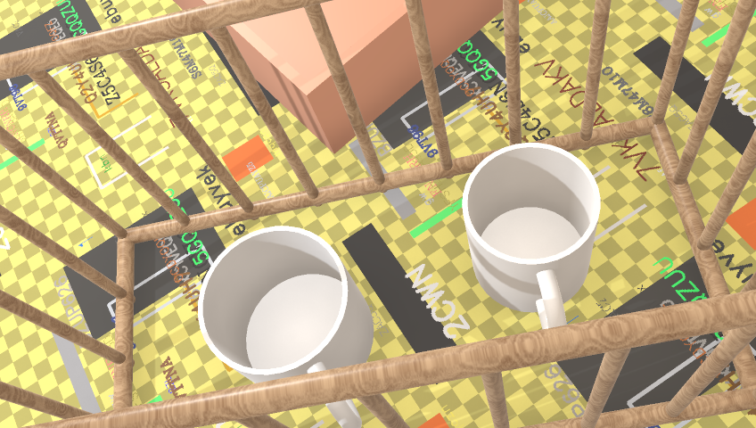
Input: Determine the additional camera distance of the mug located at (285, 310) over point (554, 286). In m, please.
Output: The mug located at (285, 310) is 0.097m farther back.
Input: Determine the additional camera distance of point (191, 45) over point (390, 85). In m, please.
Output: Point (191, 45) is 0.080m farther back.
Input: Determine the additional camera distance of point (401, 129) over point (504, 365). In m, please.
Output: Point (401, 129) is 0.285m farther back.
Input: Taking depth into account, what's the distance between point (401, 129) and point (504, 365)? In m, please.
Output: ~0.307m
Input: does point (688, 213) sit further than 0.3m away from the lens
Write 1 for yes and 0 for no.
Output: 1
